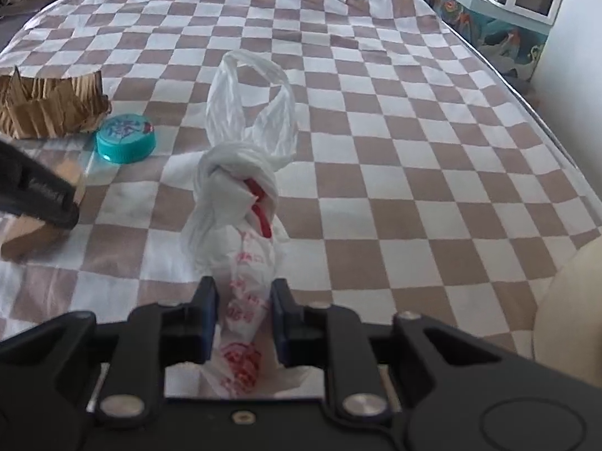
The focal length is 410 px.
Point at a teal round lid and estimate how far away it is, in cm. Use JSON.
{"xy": [125, 139], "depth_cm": 30.6}
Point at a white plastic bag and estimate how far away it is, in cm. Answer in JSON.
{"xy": [230, 235], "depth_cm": 13.8}
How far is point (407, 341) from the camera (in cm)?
7.7
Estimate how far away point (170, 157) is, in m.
0.315
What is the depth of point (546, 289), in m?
0.233
